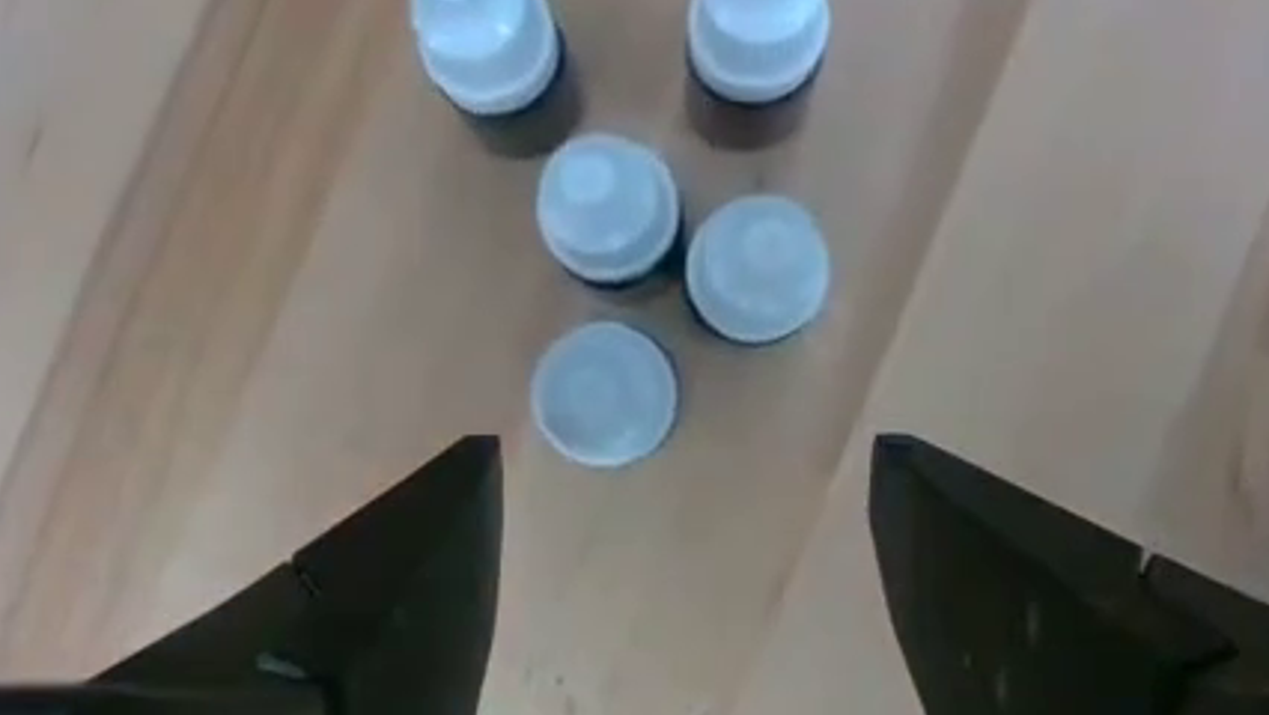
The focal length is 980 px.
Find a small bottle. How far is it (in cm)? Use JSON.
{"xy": [755, 257], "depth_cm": 10.9}
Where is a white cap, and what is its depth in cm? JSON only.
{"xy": [478, 10], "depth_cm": 11.4}
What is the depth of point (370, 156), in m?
0.16
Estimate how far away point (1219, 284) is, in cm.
14.4
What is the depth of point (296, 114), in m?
0.16
